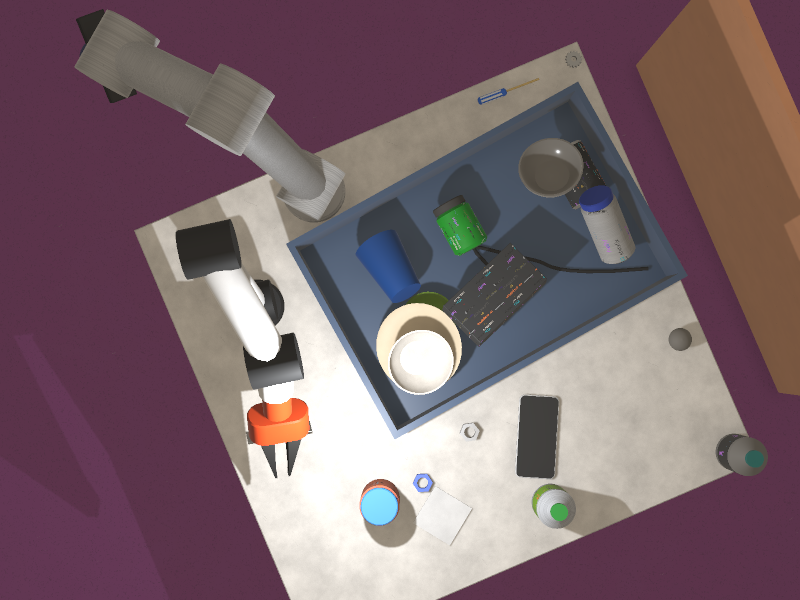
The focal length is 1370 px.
Judging by eye, the jar at (606, 224) is 2.45 meters from the camera.
Measured in 3D, the distance from the jar at (606, 224) to the spot at pixel (459, 313) is 0.31 meters.
Along the camera's viewing axis, the spot at pixel (356, 23) is 3.39 meters out.
From where the picture was taken, the bottle at (553, 506) is about 2.40 meters away.
The camera is separated from the spot at pixel (194, 320) by 2.57 meters.
A string stretched from the bottle at (553, 506) to the spot at pixel (194, 320) would measure 0.75 meters.
